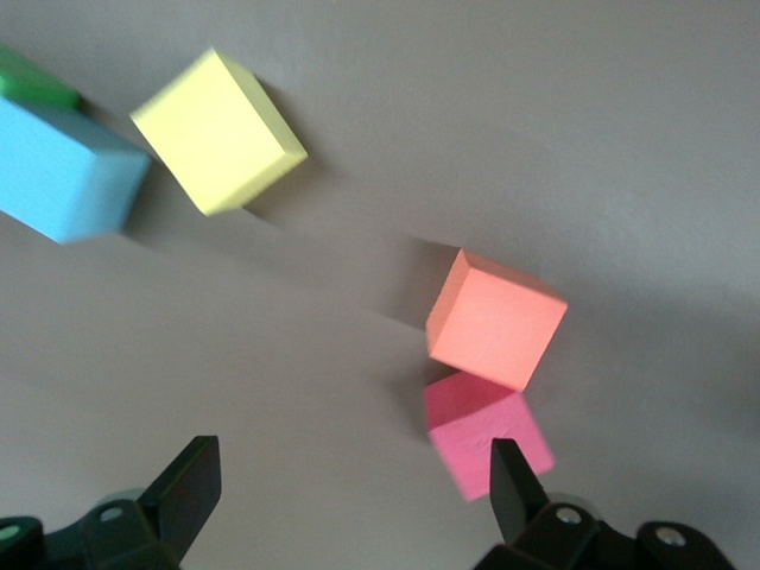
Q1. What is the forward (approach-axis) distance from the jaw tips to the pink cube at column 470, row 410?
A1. approximately 4.9 in

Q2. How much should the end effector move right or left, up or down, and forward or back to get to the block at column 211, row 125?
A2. left: 3.2 in, up: 5.6 in, forward: 3.7 in

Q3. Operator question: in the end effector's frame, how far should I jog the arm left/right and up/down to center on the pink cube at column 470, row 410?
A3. right: 2.6 in, down: 1.0 in

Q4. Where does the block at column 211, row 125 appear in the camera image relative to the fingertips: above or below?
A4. above

